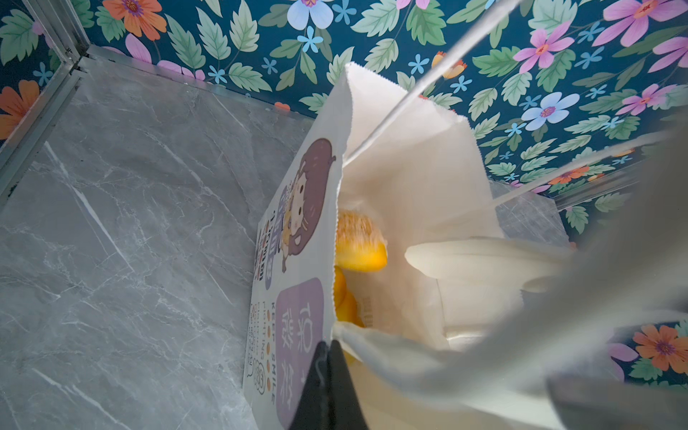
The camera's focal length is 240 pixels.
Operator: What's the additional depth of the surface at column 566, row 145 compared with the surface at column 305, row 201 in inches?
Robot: 16.6 in
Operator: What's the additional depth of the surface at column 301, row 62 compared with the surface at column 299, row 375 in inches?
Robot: 12.2 in
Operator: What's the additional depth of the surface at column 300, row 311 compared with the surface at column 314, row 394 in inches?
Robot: 2.0 in
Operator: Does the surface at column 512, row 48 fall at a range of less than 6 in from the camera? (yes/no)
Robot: no
